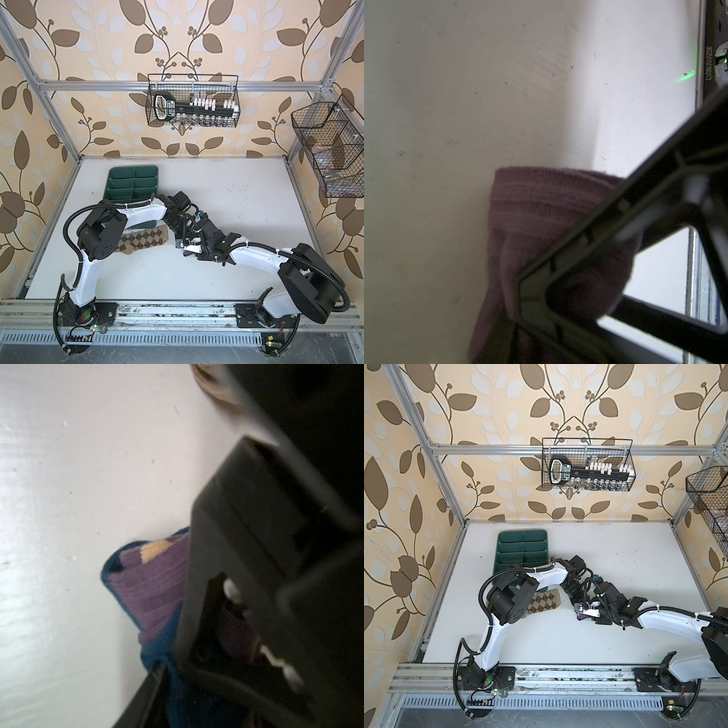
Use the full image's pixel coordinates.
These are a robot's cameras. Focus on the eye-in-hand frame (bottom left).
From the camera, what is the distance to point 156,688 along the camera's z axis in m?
0.074

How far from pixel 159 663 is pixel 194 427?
111mm

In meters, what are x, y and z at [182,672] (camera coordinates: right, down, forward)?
(0.001, 0.045, 0.080)

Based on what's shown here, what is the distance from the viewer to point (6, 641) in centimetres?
10.0

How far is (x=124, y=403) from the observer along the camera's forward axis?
0.103 meters

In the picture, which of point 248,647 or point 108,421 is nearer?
point 248,647

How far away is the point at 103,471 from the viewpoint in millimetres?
103

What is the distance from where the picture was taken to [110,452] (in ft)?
0.338

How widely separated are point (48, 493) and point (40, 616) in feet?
0.168

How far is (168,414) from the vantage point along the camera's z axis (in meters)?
0.108

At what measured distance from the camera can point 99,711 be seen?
4.37 inches

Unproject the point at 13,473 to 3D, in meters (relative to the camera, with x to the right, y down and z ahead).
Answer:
(-0.068, -0.028, 0.096)

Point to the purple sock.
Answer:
(150, 591)

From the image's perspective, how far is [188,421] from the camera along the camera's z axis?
111mm

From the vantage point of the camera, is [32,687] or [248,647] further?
[32,687]

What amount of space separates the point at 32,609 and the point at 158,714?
0.070 metres

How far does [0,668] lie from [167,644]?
72mm
